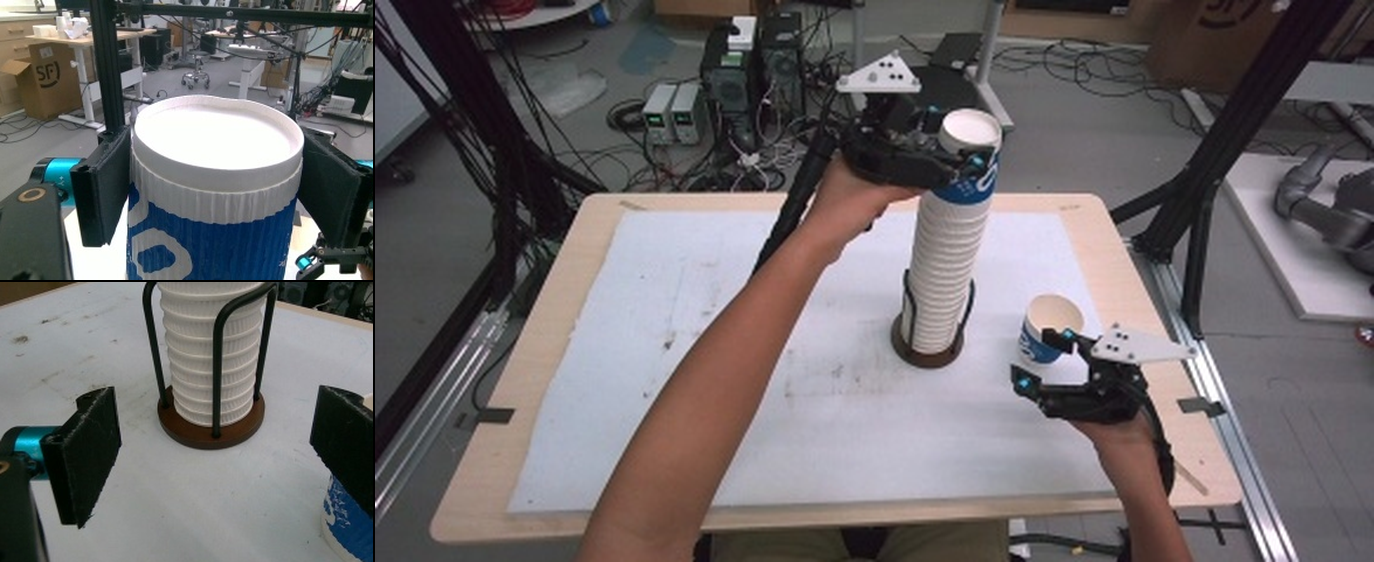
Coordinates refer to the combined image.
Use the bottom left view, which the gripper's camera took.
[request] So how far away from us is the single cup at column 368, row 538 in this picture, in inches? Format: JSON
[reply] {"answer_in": 6}
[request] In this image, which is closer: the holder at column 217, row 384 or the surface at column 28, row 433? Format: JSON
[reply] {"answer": "surface at column 28, row 433"}
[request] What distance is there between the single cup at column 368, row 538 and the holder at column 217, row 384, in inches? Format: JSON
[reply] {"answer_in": 5}
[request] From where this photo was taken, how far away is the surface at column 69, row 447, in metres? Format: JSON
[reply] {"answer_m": 0.07}
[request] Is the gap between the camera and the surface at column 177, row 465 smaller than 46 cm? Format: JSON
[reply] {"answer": true}
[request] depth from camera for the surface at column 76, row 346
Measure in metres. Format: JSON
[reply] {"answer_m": 0.41}
